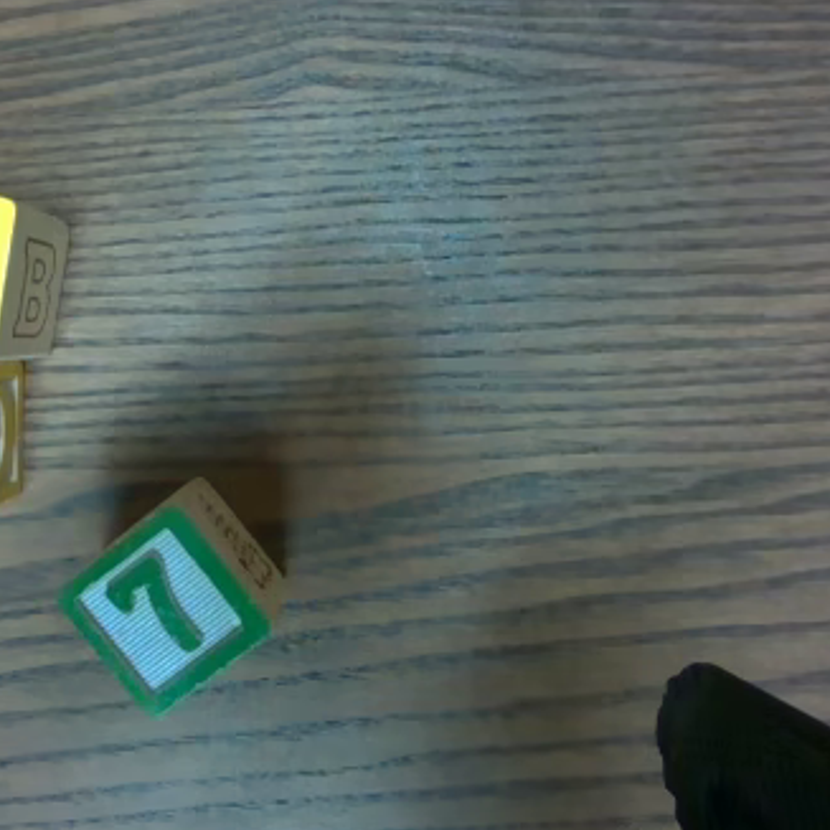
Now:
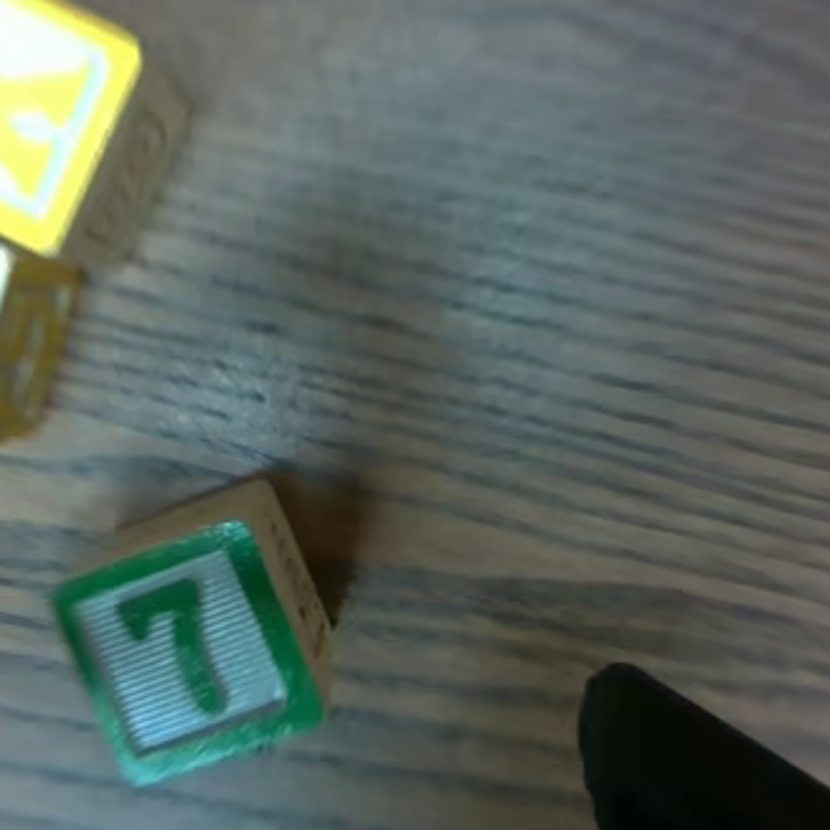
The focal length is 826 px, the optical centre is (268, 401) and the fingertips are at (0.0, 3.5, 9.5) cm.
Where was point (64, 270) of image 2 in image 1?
[10, 365]
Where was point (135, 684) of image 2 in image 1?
[134, 645]
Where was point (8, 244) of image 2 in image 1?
out of view
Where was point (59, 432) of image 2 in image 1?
[41, 486]
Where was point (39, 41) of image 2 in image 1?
out of view
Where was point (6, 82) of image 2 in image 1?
out of view
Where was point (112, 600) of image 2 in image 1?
[102, 588]
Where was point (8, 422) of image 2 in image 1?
out of view
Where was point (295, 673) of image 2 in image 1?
[242, 604]
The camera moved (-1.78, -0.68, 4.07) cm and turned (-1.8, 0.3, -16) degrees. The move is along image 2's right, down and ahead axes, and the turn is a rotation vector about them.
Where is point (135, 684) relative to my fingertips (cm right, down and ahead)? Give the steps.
In image 1: (134, 645)
Lens distortion: small
Corrected for the turn = (134, 645) rotated by (1.8, -0.3, 16) degrees = (73, 571)
Parallax in y = 571 - 684 = -113 px
Pixels from centre = 571 - 401 = 170 px
Depth = (focal length · move down - pixels from centre · move ahead) / parallax = (826 · (-0.68) - 170 · 4.07) / (-113) = (-561.68 - 691.9) / (-113) = -1253.58 / (-113) = 11.1 cm
Right of the camera = (x - centre x) · depth / focal length = (135 - 268) · 11.1 / 826 = -1.8 cm
Down from the camera = (y - centre y) · depth / focal length = (684 - 401) · 11.1 / 826 = 3.8 cm
From the fingertips = (right, down, depth) - fingertips = (-1.8, 3.8, 11.1) - (0.0, 3.5, 9.5) = (-1.8, 0.3, 1.6) cm
Would the fingertips close on that exact spot? maybe
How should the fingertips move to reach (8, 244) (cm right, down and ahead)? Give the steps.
In image 1: out of view, so can't triangulate
Estimated depth ≈ 10.8 cm
Right of the camera = (x - centre x) · depth / focal length = (8 - 268) · 10.8 / 826 = -3.4 cm
Down from the camera = (y - centre y) · depth / focal length = (244 - 401) · 10.8 / 826 = -2.1 cm
From the fingertips = (right, down, depth) - fingertips = (-3.4, -2.1, 10.8) - (0.0, 3.5, 9.5) = (-3.4, -5.6, 1.3) cm
Would the fingertips close on that exact spot? no
